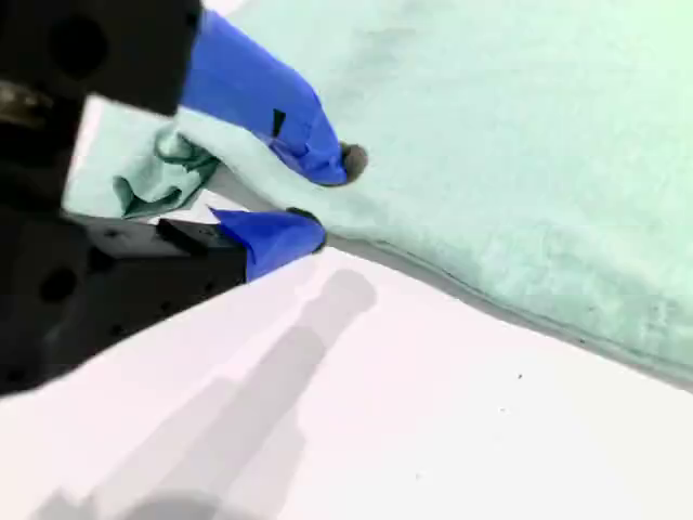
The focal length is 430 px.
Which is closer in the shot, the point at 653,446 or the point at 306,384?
the point at 653,446

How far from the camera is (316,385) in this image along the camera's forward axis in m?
0.110

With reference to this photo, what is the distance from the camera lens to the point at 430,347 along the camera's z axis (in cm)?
10.5

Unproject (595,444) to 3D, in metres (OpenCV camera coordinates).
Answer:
(0.046, 0.034, 0.080)

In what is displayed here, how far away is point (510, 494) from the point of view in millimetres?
80

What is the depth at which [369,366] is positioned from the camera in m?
0.108

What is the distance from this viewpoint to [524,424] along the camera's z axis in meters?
0.086

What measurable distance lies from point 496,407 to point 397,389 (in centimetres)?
2.3

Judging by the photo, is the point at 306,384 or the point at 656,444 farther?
the point at 306,384

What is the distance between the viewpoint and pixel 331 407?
0.344 feet

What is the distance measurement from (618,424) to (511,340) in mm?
26

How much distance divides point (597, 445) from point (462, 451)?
2.5 centimetres

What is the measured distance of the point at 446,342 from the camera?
10.4 centimetres

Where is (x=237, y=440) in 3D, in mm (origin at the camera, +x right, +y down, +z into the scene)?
(-29, 45, 109)

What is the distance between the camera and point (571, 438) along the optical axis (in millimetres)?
82

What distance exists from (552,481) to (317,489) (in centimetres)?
4.8

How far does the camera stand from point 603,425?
0.081 metres

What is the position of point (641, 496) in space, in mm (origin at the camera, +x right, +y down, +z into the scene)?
(50, 40, 73)
